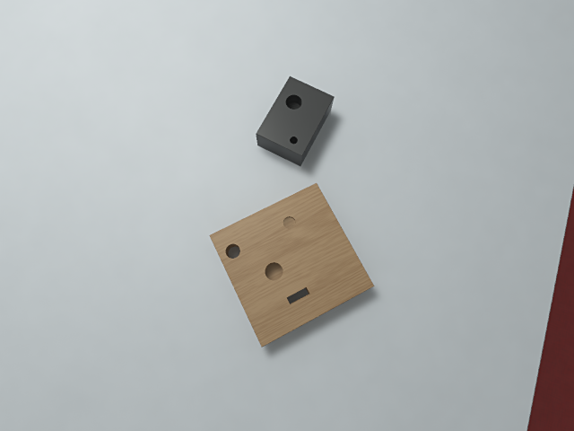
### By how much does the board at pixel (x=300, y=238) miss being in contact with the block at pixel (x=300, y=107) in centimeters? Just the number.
2.6

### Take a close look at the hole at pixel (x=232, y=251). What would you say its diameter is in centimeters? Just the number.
1.3

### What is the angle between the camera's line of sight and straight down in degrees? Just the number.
14

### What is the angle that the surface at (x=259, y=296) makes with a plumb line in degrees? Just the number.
90

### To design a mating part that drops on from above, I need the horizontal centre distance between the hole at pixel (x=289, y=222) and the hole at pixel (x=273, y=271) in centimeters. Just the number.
4.6

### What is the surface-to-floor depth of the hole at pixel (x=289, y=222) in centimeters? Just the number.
0.3

